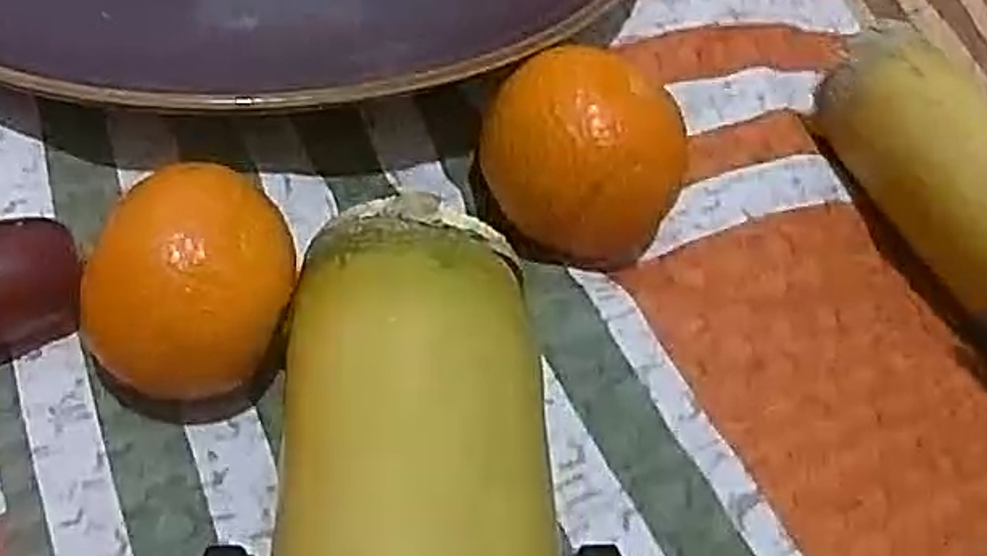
Which way should the camera pan to push the small orange near (195, 263) further from the centre of the view, left or right?
Right.
Pulling the small orange near (195, 263) to centre it in the picture: is the trailing edge its left or right side?
Left.
